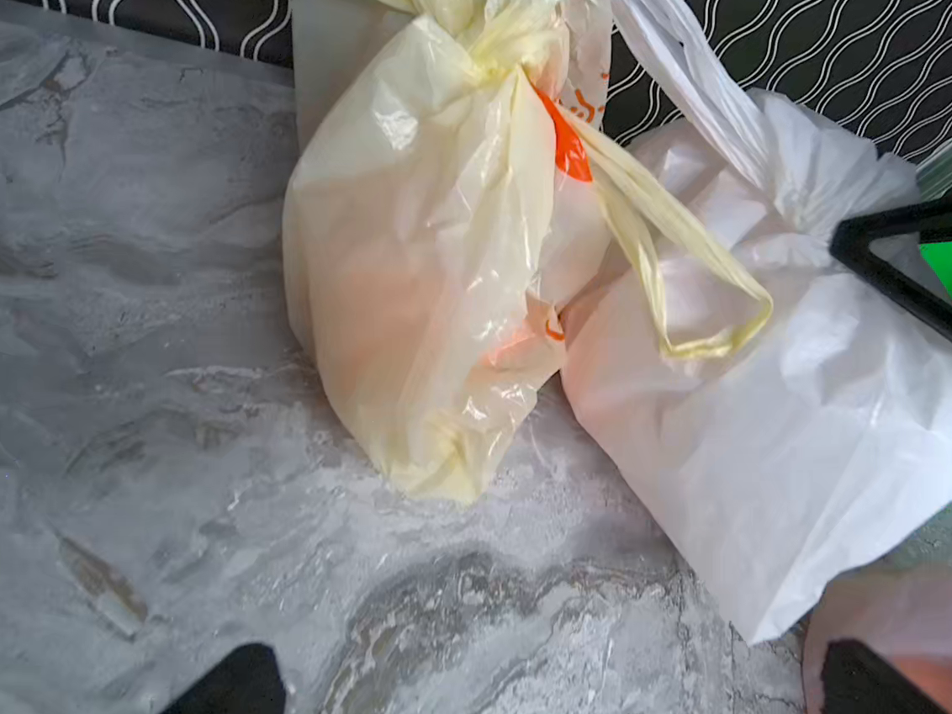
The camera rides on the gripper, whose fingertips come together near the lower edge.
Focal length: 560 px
Q: lateral offset of the yellowish bag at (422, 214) from the end effector's fingertips.
Left 5cm.

Along the approach vector, what's the offset from the TCP to the yellowish bag?
16cm.

